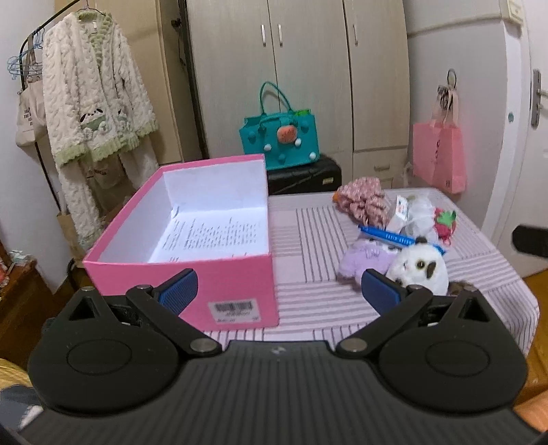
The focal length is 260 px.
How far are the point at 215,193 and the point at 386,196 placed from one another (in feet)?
1.15

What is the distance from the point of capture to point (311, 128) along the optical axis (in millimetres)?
961

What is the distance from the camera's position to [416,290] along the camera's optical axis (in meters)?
0.09

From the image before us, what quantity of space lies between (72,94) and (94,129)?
0.17 meters

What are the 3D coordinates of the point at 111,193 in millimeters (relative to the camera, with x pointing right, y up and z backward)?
(-934, 99, -1225)

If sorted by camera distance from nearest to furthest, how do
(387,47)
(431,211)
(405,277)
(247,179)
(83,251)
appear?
1. (405,277)
2. (431,211)
3. (247,179)
4. (387,47)
5. (83,251)

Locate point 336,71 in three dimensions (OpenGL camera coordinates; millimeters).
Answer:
(271, 638, -1026)

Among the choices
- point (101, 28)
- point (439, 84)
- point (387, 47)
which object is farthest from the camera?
point (387, 47)

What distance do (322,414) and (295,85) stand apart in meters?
1.17

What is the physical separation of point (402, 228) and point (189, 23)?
1126 mm

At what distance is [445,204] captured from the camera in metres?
0.46

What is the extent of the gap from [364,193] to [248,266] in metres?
0.28

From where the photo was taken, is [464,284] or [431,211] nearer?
[464,284]

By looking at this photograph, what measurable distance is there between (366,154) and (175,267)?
1226 mm

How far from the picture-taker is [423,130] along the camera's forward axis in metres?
0.96

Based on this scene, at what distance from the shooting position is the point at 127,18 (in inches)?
32.77

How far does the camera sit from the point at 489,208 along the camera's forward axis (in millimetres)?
697

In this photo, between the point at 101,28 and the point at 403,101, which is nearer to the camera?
the point at 101,28

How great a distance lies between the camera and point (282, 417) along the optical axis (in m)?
0.04

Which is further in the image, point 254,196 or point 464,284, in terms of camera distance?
point 254,196

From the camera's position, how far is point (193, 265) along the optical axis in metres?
0.21

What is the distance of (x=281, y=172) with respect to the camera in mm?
1018

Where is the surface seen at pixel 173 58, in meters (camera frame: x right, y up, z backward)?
(-0.534, 0.792, -1.072)
